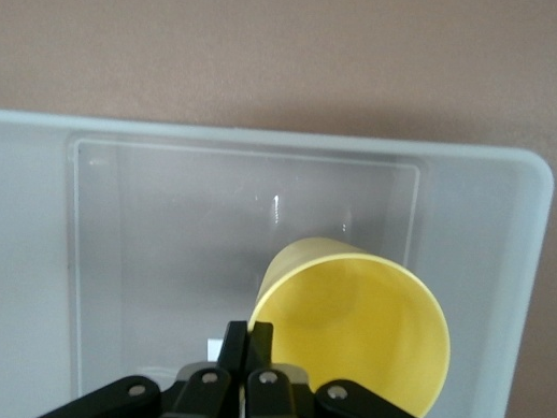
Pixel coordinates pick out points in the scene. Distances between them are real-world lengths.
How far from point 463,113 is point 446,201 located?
0.053 meters

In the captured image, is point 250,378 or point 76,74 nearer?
point 250,378

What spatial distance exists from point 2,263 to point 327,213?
8.27 inches

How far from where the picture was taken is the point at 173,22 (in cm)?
23.8

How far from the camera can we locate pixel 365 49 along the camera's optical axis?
0.786ft

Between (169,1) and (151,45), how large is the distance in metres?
0.027

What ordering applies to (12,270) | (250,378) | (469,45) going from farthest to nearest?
1. (12,270)
2. (469,45)
3. (250,378)

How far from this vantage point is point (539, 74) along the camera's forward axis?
0.789 feet

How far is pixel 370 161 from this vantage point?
25.1 centimetres

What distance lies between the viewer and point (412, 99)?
0.244m

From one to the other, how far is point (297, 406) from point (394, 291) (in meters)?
0.105

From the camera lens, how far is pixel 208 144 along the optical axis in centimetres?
25.0

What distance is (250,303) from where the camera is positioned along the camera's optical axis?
0.271 meters

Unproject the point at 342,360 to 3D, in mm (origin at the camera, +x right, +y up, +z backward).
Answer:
(34, -80, -220)

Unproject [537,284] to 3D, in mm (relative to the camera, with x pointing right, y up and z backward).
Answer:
(165, -48, -265)

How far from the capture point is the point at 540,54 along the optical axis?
23.8cm

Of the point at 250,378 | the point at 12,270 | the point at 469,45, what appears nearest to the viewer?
the point at 250,378

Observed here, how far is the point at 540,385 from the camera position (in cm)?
27.9

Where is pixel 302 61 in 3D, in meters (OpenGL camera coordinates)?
(0.014, 0.086, -0.241)

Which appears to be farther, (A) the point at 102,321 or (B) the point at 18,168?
(A) the point at 102,321

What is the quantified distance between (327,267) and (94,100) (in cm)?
17.2

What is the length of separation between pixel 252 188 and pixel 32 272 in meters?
0.152

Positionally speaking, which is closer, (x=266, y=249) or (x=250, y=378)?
(x=250, y=378)
